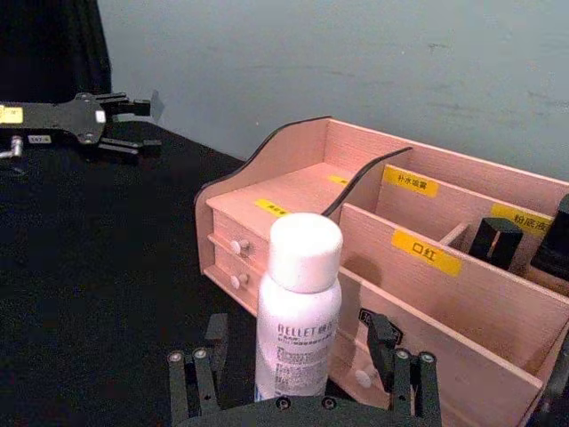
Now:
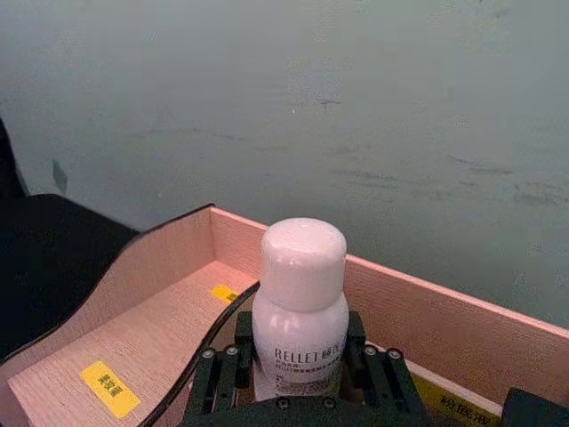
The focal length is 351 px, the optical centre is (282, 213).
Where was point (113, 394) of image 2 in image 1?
[281, 213]
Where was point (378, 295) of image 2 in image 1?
[464, 178]
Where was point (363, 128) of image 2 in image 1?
[461, 68]
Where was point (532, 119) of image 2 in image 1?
out of view
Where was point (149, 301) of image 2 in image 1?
[283, 176]
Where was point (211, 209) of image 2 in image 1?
[329, 119]
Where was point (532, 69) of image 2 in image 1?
out of view
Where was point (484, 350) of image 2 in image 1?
[539, 212]
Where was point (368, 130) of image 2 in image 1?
[465, 69]
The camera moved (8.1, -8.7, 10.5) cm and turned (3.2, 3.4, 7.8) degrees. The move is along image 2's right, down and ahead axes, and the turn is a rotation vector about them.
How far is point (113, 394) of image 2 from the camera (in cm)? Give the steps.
Match in image 1: (281, 213)
Lens distortion: small
With the camera's turn undone = (281, 213) rotated by (-3.2, -3.4, -7.8) degrees = (262, 234)
Parallax in y = 234 - 394 = -160 px
Pixels from centre = 234 - 213 = 21 px
Depth = (focal length * move down - pixels from centre * move ahead) / parallax = (351 * (-8.7) - 21 * 10.5) / (-160) = (-3053.7 - 220.5) / (-160) = -3274.2 / (-160) = 20.5 cm
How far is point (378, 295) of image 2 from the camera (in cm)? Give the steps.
Match in image 1: (464, 178)
Lens distortion: small
With the camera's turn undone = (464, 178) rotated by (-3.2, -3.4, -7.8) degrees = (433, 176)
Parallax in y = 176 - 295 = -119 px
Pixels from centre = 176 - 213 = -37 px
Depth = (focal length * move down - pixels from centre * move ahead) / parallax = (351 * (-8.7) - (-37) * 10.5) / (-119) = (-3053.7 - (-388.5)) / (-119) = -2665.2 / (-119) = 22.4 cm
